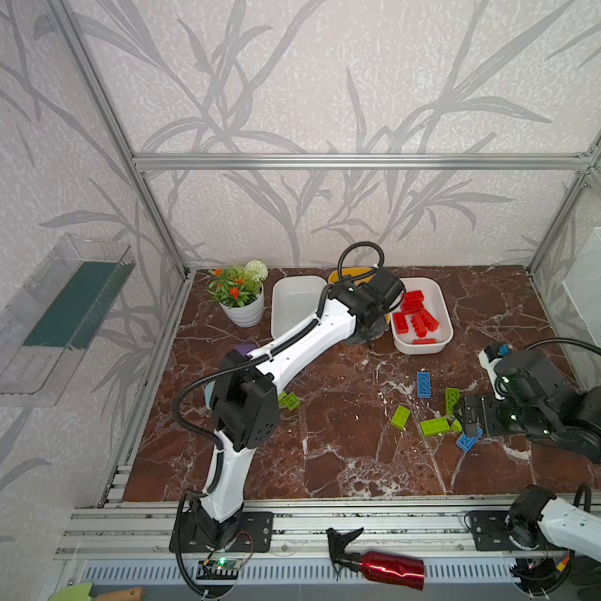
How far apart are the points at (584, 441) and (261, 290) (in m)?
0.809
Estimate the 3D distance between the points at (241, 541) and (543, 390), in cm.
64.1
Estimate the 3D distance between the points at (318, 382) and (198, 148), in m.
0.681
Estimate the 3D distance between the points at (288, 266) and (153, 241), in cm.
41.9
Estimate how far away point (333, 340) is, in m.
0.588
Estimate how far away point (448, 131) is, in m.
0.926
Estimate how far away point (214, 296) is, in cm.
97.2
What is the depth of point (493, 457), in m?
0.851
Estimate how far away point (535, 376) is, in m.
0.477
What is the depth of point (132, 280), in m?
1.010
